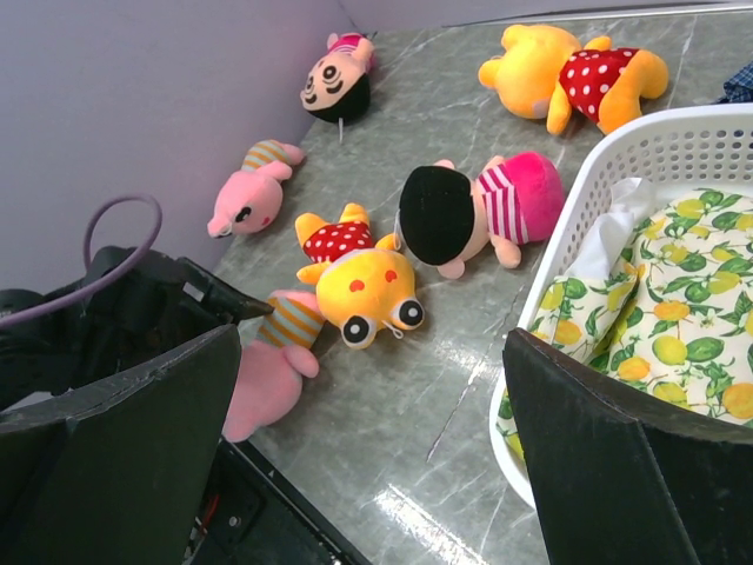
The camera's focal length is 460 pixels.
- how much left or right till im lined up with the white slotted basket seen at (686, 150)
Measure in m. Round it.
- 0.27 m to the right
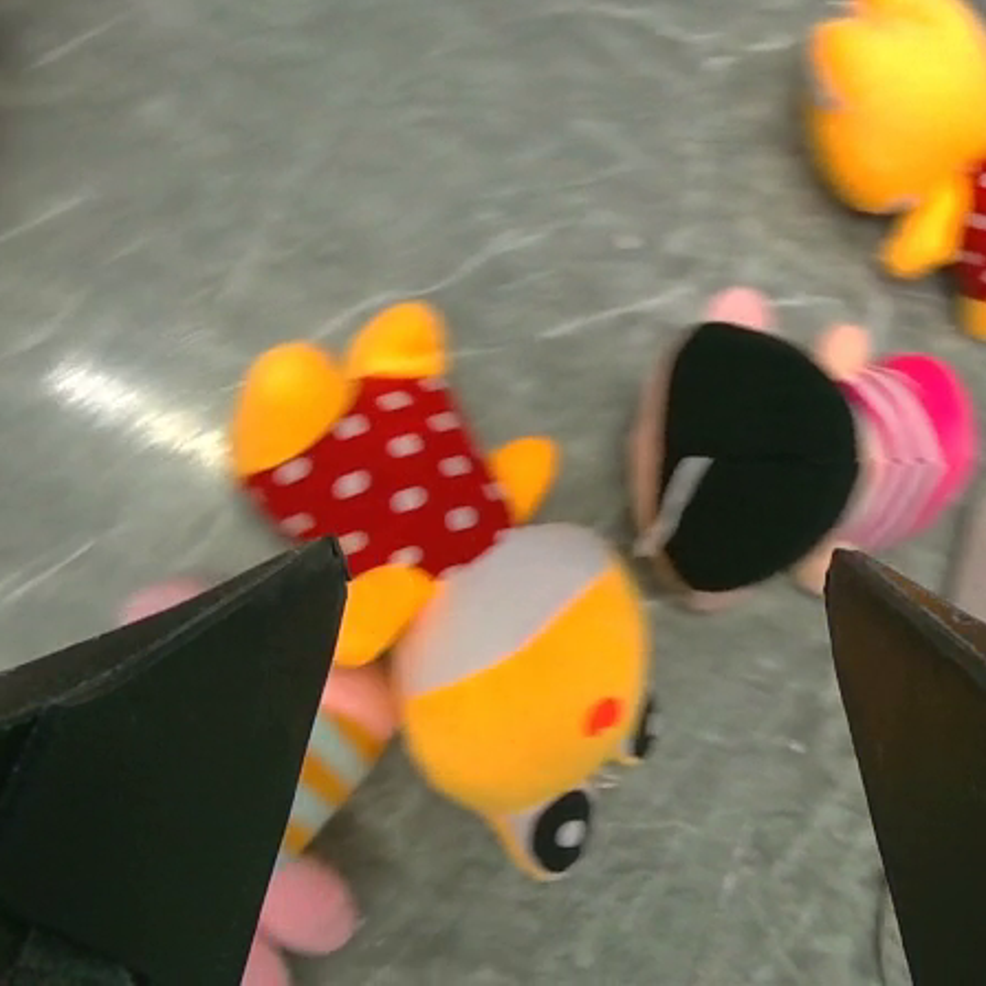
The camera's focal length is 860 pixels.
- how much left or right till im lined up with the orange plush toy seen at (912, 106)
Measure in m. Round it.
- 0.14 m to the right
